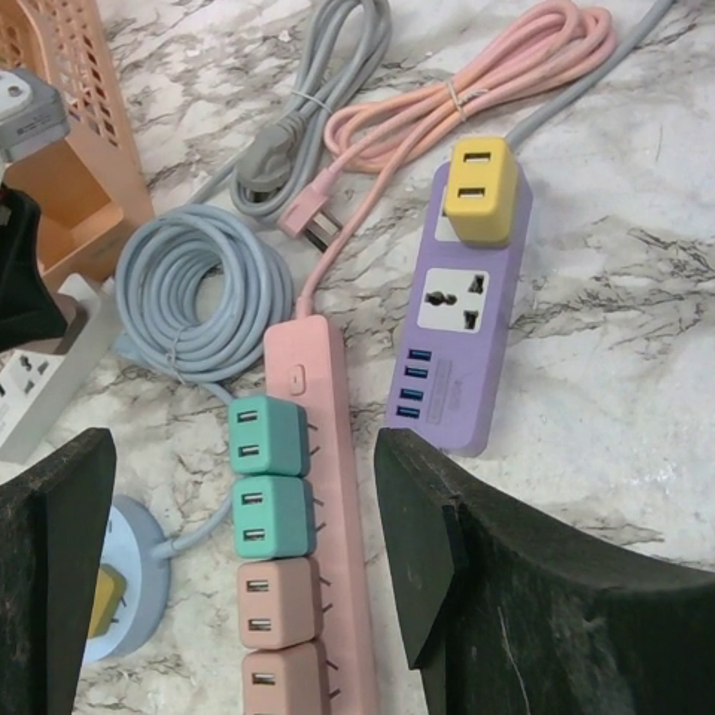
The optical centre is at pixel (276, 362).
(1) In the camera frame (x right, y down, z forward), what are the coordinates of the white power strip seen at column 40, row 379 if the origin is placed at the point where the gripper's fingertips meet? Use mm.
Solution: [-170, -5, 337]
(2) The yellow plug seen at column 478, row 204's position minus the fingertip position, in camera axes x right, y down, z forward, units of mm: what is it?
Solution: [101, -91, 151]
